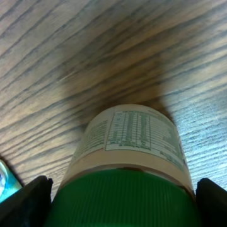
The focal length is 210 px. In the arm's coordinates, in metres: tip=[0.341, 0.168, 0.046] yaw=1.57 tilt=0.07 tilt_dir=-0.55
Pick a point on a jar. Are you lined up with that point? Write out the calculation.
Jar: pixel (134, 142)
Where the gripper would land: (132, 126)
Error right in the picture ≈ 0.002 m
Error up in the picture ≈ 0.020 m (as if seen from straight overhead; perspective puts the point's pixel below the landing spot)
Picture right, in the arm's axes = (cos(yaw), sin(yaw)) = (cos(1.57), sin(1.57)) = (0.001, 1.000)
Picture up, in the arm's axes = (-sin(yaw), cos(yaw)) = (-1.000, 0.001)
Move = error right · picture right + error up · picture up = 0.002 · (0.001, 1.000) + 0.020 · (-1.000, 0.001) = (-0.020, 0.002) m
Target = tip + move = (0.341, 0.168) + (-0.020, 0.002) = (0.321, 0.170) m
Distance to move = √((-0.020)² + 0.002²) = 0.02010 m
Lined up (within 0.02 m)? 0.02010 ≥ 0.02, so no
